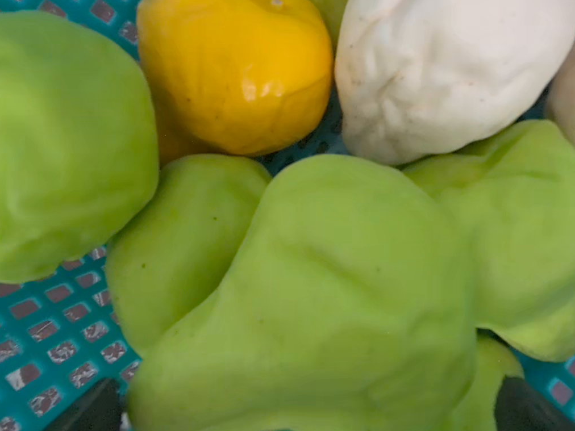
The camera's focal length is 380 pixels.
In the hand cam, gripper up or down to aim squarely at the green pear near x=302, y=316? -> Up
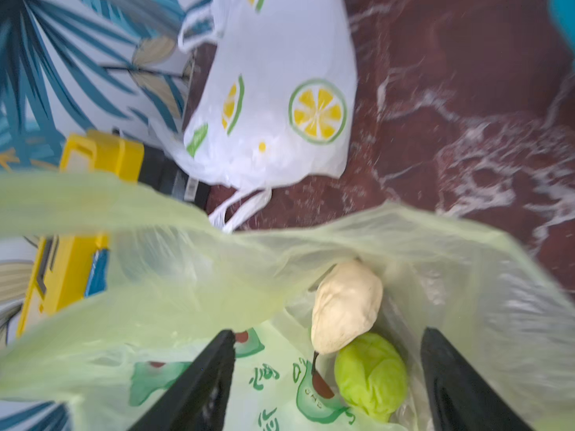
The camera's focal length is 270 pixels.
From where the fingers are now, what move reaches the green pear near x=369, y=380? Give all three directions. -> Right: 3.9 centimeters; down: 16.8 centimeters; forward: 8.5 centimeters
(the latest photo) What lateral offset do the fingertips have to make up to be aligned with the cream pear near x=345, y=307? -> Right: 1.6 centimeters
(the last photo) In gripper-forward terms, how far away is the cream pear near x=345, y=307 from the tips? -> Approx. 12.0 centimeters
